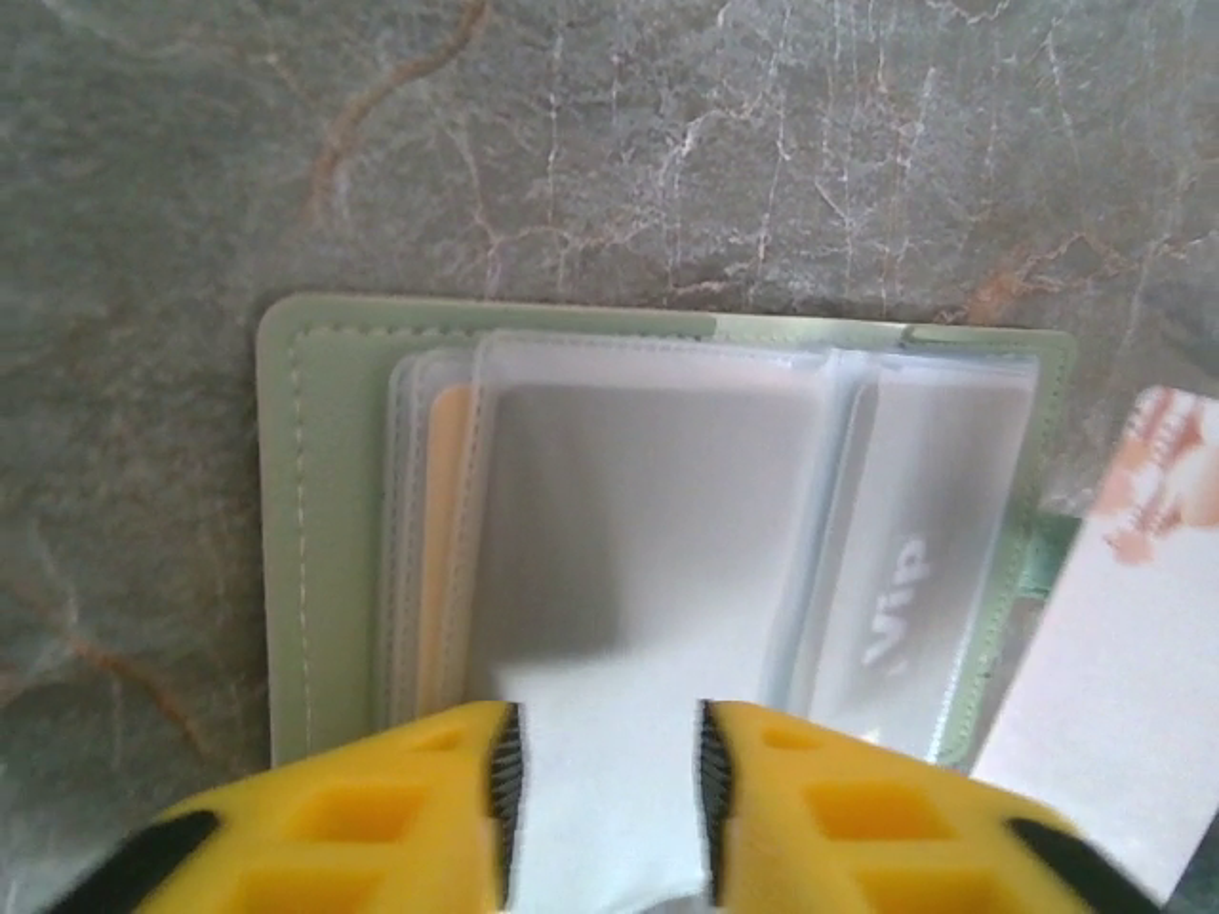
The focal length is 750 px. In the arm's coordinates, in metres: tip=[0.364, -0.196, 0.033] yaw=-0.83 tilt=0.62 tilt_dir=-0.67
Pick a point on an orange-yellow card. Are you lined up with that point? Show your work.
Orange-yellow card: at (446, 511)
Spot straight below the gripper: (548, 676)
Offset right in the image ≈ -0.012 m
Offset up in the image ≈ 0.027 m
Image right, in the arm's axes = (cos(yaw), sin(yaw)) = (cos(-0.83), sin(-0.83)) = (0.675, -0.738)
Image up, in the arm's axes = (-sin(yaw), cos(yaw)) = (0.738, 0.675)
Move = offset right * image right + offset up * image up = -0.012 * (0.675, -0.738) + 0.027 * (0.738, 0.675) = (0.012, 0.027) m
New position = tip + move = (0.364, -0.196) + (0.012, 0.027) = (0.376, -0.169) m
Length of the move = sqrt(0.012^2 + 0.027^2) = 0.030 m
Lined up (within 0.02 m)? 0.030 >= 0.02, so no
